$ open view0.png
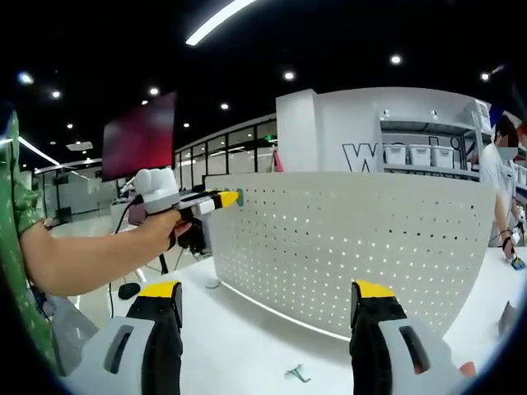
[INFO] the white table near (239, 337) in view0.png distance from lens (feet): 1.1
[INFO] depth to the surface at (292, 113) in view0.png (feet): 8.5
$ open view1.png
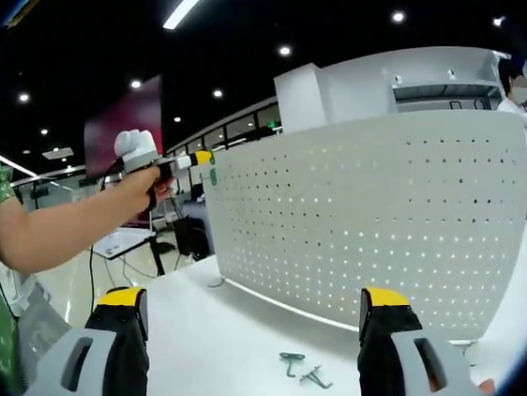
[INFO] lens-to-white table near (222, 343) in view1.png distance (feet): 1.0
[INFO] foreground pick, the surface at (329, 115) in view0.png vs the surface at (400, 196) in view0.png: surface at (400, 196) in view0.png
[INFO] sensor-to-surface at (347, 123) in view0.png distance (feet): 7.6
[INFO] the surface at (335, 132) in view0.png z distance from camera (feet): 8.1
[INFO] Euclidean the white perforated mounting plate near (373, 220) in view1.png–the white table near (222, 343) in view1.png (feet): 1.1
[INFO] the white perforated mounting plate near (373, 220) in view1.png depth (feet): 0.8
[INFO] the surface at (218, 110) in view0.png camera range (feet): 12.4
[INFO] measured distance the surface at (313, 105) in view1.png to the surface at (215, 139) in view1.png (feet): 10.7
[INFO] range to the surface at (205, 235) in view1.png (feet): 8.6
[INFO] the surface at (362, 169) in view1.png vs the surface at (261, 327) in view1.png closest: surface at (362, 169) in view1.png
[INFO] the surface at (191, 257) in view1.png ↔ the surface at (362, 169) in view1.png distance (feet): 9.3
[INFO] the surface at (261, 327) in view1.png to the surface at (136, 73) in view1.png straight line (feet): 11.5
